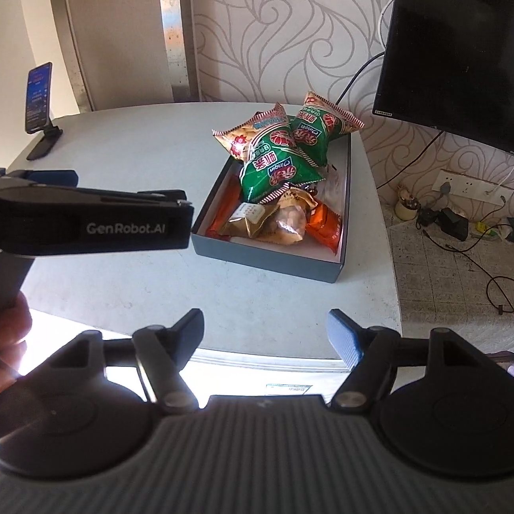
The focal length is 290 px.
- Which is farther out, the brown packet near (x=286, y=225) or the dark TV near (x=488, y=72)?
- That would be the dark TV.
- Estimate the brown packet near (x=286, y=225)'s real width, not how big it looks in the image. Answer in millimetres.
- About 42 mm, judging by the image.
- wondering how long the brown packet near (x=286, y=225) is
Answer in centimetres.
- Around 7.2 cm long.
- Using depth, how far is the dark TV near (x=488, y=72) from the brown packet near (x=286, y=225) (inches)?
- My estimate is 24.7 in.
